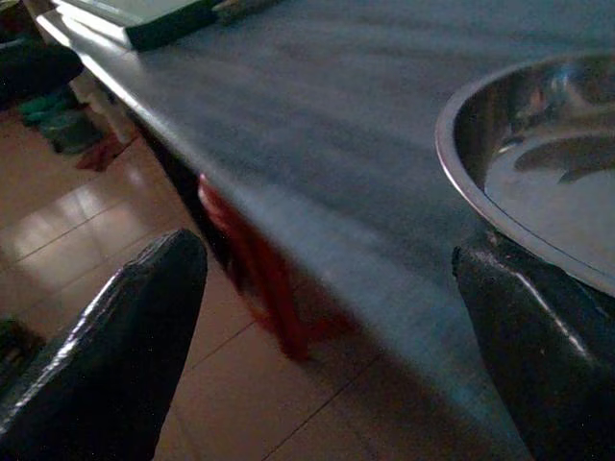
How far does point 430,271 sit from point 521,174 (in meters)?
0.054

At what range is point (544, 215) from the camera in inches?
4.87

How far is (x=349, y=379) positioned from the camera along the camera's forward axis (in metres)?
0.812

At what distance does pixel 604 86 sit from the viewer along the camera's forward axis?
0.461 ft

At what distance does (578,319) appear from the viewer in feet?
0.201

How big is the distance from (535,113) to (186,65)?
0.257 m

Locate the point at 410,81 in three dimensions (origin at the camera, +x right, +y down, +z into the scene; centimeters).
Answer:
(5.5, -7.7, 20.6)

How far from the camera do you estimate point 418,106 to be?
0.187 meters

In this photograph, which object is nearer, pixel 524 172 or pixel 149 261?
pixel 149 261

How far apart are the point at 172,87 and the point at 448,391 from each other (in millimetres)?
268

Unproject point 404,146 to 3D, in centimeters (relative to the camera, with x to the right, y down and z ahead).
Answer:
(4.2, -3.4, 16.7)

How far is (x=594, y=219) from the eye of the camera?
0.403ft

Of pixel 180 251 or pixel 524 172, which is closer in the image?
pixel 180 251

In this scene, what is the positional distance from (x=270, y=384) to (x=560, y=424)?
85.0 centimetres

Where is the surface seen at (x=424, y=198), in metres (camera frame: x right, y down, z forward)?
(0.043, -0.010, 0.143)

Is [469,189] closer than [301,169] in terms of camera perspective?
Yes

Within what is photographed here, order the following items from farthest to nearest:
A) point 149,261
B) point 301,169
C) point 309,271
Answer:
point 301,169 → point 309,271 → point 149,261

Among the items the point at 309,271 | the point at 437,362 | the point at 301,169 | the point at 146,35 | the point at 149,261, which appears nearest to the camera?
the point at 149,261

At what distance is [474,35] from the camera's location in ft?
0.739

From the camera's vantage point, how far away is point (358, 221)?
14.4 cm

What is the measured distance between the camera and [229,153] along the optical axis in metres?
0.199

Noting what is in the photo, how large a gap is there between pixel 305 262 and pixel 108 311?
0.263ft

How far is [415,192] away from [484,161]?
2.9 centimetres
